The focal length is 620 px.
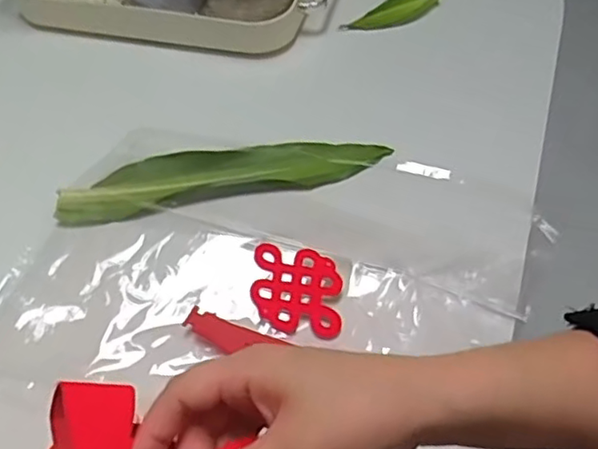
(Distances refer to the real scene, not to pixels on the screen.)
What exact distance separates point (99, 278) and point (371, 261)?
208 millimetres

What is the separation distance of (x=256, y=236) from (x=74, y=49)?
1.261 feet

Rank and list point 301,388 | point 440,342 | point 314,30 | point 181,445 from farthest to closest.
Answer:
point 314,30
point 440,342
point 181,445
point 301,388

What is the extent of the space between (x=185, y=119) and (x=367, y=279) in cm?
39.4

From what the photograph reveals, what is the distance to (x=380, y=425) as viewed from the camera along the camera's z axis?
9.70 inches

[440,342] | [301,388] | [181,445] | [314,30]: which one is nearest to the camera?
[301,388]

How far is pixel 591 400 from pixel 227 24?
1.604 ft

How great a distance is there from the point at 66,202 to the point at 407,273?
0.278m

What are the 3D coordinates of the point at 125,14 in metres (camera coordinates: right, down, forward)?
(-0.180, -0.217, 0.642)

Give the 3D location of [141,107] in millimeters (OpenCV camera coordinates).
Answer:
(-194, -144, 761)

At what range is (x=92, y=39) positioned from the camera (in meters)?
0.691

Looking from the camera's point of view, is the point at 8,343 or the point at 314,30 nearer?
the point at 8,343

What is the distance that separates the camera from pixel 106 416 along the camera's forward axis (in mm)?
276

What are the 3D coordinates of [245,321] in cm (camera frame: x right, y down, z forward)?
(-3.8, 6.8, 43.5)

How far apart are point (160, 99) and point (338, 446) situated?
586 mm

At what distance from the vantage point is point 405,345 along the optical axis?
433 millimetres

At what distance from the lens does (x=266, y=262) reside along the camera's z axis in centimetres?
46.1

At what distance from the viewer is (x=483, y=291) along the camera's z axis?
442 mm

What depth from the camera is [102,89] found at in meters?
0.752

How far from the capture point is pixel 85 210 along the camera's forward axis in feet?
1.652

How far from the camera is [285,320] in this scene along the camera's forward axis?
0.439 m

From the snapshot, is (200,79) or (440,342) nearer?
(440,342)

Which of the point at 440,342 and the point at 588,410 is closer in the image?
the point at 588,410
